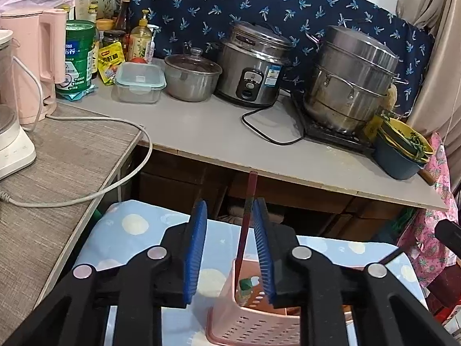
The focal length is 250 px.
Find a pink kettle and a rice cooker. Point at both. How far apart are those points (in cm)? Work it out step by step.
Pink kettle: at (39, 30), depth ≈ 35.1 cm
Rice cooker: at (252, 60), depth ≈ 75.6 cm
Gap across the image ≈ 44.5 cm
Depth gap = 75.6 - 35.1 = 40.5 cm
Total distance = √(gap across the image² + depth gap²) = √(44.5² + 40.5²) = 60.2 cm
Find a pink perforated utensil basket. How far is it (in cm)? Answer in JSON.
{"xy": [233, 327], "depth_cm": 21.9}
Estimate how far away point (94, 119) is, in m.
0.51
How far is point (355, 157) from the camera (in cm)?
77.0
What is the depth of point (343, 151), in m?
0.79
